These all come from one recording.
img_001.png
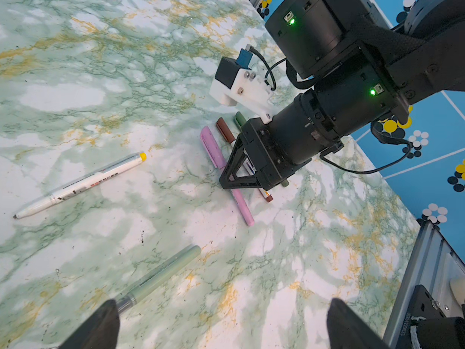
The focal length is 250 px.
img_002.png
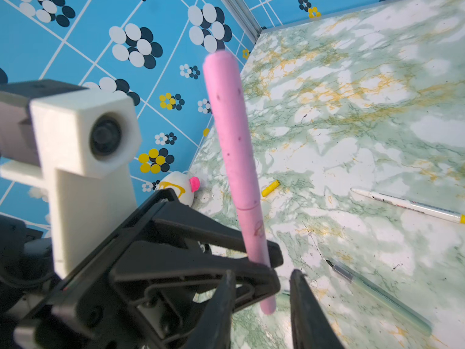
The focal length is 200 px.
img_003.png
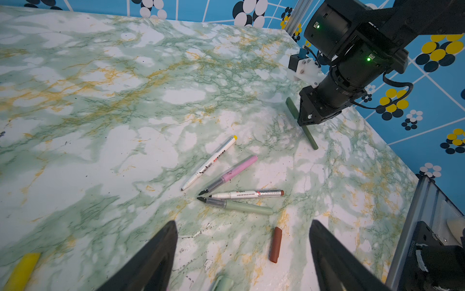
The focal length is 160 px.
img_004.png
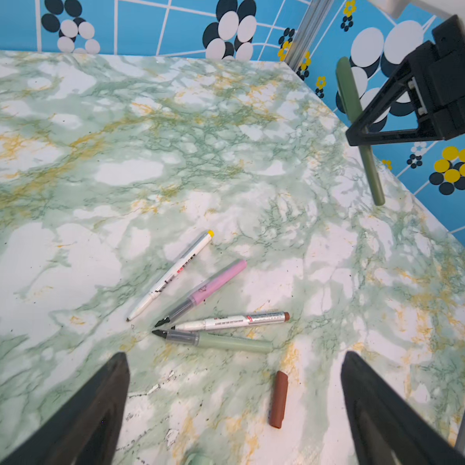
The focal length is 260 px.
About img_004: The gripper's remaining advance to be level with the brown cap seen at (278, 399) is 0.084 m.
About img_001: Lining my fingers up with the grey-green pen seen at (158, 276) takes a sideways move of 0.056 m left.
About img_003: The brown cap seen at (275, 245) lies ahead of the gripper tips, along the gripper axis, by 0.083 m.
